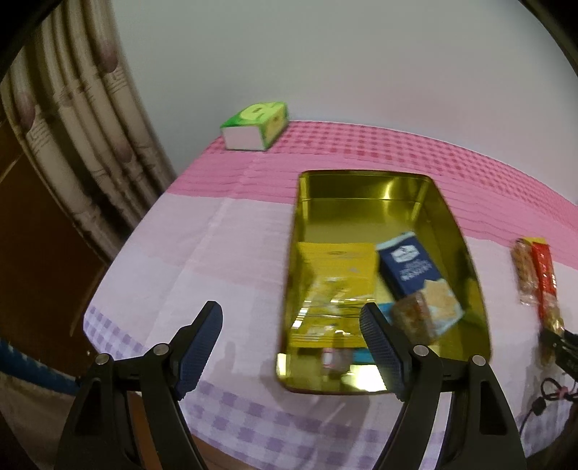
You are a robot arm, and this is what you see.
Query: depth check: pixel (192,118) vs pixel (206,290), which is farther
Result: pixel (192,118)
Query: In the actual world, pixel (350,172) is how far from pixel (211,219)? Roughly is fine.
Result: 0.20m
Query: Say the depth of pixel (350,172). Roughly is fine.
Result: 0.26m
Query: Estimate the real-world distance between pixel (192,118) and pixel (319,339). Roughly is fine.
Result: 0.69m
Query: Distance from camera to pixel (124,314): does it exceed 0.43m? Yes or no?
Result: no
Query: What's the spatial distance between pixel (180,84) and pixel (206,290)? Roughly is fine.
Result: 0.61m
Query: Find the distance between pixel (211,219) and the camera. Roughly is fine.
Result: 0.30m
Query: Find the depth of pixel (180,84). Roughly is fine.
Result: 0.46m
